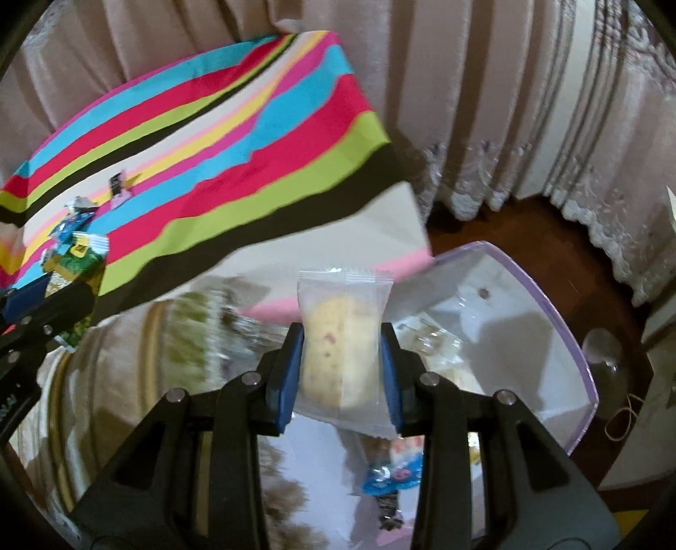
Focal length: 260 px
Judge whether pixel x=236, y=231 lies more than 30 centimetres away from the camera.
no
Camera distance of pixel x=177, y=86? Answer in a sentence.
It's roughly 39.3 centimetres from the lens.
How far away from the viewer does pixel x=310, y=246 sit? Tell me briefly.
Around 22.1 centimetres.
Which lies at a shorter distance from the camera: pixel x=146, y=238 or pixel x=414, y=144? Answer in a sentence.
Pixel x=146, y=238 is in front.
